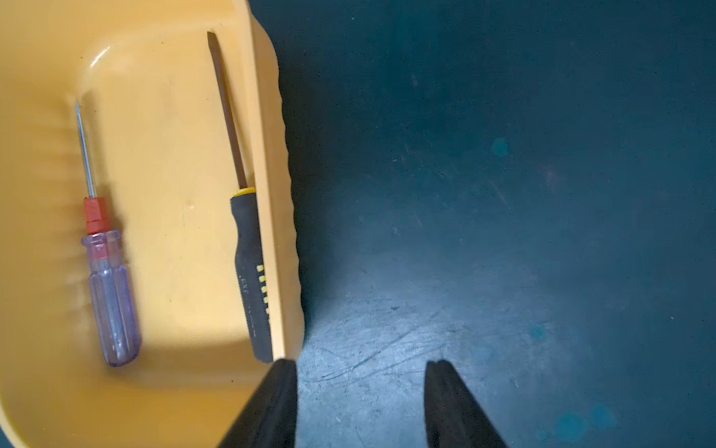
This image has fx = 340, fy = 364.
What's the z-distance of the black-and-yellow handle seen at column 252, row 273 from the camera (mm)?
Somewhere near 202 millimetres.
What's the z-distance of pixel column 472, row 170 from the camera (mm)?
Somewhere near 214 millimetres.
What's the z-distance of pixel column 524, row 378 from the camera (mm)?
Somewhere near 223 millimetres.
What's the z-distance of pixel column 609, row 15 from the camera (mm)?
Somewhere near 197 millimetres.
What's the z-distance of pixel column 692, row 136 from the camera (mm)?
Somewhere near 200 millimetres.
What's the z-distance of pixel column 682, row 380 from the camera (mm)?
Somewhere near 215 millimetres.
